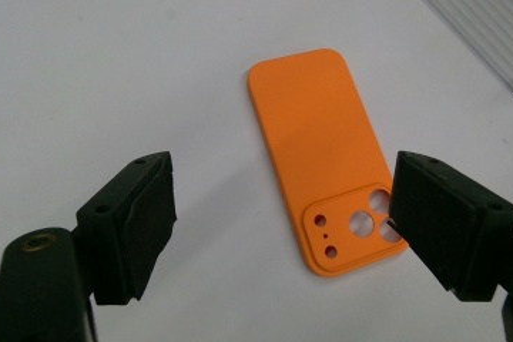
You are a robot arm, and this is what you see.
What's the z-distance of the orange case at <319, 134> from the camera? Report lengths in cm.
21.0

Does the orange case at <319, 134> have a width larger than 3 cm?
Yep.

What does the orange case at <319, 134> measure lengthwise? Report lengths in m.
0.150

